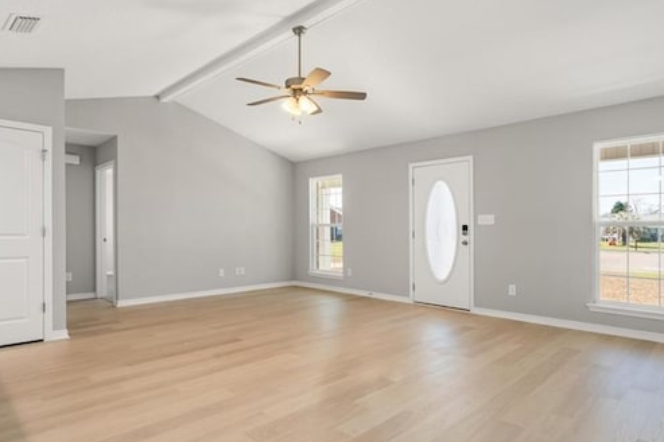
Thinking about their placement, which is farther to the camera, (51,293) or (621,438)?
(51,293)

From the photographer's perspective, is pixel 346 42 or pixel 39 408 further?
pixel 346 42

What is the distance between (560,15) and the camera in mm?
3249

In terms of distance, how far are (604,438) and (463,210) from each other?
3.81m

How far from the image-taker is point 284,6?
372 cm

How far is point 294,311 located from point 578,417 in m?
3.88

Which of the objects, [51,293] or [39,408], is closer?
[39,408]

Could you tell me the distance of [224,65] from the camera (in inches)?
197

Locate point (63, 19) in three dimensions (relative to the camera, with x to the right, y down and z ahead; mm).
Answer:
(-2018, -1516, 3341)

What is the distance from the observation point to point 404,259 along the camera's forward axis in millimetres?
6442

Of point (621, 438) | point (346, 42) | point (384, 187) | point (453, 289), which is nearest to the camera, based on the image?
point (621, 438)

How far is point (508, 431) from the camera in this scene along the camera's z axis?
223 cm

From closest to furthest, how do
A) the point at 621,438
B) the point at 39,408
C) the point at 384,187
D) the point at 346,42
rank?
the point at 621,438 < the point at 39,408 < the point at 346,42 < the point at 384,187

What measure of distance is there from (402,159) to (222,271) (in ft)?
11.8

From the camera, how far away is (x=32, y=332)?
431 centimetres

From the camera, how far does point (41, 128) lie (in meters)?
4.40

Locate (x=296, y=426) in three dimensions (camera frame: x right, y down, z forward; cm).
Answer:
(-20, 119, 237)

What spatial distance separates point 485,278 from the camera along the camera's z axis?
540 centimetres

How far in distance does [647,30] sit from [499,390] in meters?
3.03

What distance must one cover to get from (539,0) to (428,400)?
119 inches

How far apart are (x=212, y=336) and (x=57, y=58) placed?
3.09 meters

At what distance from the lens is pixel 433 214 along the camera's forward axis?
6078mm

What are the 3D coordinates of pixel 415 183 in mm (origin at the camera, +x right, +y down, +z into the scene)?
(1285, -554, 6309)
